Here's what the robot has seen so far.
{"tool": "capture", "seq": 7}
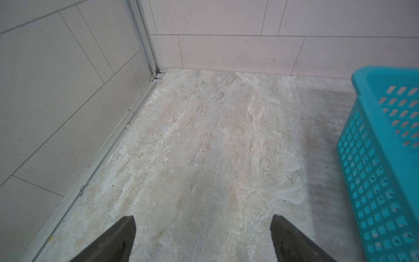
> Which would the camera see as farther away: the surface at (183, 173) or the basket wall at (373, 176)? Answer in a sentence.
My answer is the surface at (183, 173).
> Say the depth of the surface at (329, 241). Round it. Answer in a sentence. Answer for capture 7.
The depth is 17 centimeters.
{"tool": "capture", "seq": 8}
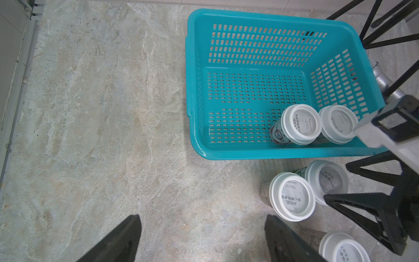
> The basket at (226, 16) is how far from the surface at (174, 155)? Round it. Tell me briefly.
Close to 26 centimeters.
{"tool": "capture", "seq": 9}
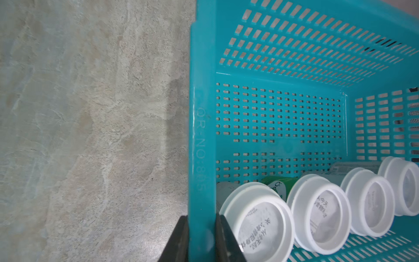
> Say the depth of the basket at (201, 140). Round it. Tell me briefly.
9 centimeters, roughly.
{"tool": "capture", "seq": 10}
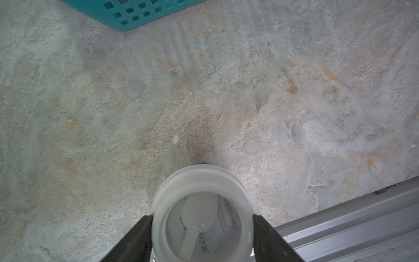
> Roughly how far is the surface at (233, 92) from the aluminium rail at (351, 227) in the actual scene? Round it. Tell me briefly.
About 20 centimeters apart.
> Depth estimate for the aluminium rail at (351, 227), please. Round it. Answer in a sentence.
The depth is 17 centimeters.
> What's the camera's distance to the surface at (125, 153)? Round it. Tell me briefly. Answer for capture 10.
Roughly 15 centimeters from the viewpoint.
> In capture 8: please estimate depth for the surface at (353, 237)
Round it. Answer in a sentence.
I'd estimate 30 centimeters.
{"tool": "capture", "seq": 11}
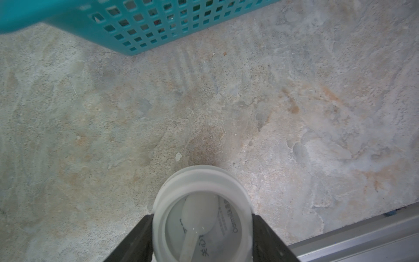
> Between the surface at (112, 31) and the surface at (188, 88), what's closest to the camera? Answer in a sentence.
The surface at (112, 31) sits closer.
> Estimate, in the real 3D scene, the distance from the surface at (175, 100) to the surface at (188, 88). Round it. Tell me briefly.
Close to 2 centimeters.
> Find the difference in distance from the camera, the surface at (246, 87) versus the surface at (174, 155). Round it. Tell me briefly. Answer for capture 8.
Close to 6 centimeters.
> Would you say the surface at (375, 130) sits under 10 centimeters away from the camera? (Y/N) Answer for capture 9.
N.
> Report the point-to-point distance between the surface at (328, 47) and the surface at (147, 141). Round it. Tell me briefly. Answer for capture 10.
Just about 21 centimeters.
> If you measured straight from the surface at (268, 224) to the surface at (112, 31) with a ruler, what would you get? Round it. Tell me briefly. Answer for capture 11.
About 22 centimeters.
